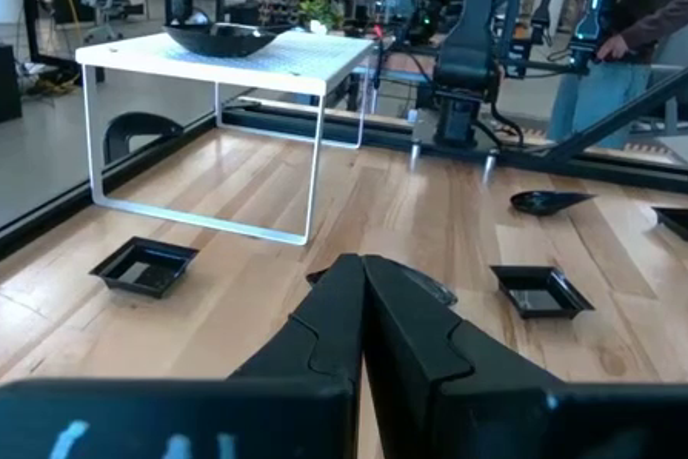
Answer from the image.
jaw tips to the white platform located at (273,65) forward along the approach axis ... 14.7 in
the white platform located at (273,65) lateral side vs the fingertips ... left
